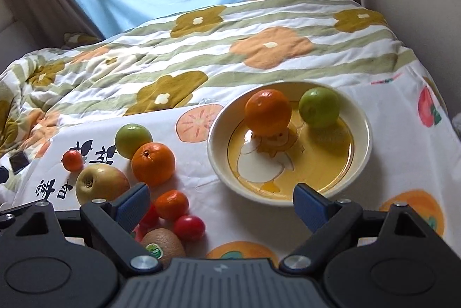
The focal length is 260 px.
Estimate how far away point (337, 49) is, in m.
0.776
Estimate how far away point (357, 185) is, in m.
0.263
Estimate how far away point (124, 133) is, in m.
0.356
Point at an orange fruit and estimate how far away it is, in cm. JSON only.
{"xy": [268, 112], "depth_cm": 31.4}
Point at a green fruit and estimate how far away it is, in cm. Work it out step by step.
Position in the image: (319, 107)
Edges: (312, 129), (326, 87)
Apparent size = sqrt((326 - 312)^2 + (129 - 87)^2) = 44 px
Actual size: about 5.6 cm
Distance from the camera = focal length * actual size / apparent size = 260 * 5.6 / 44 = 33.1 cm
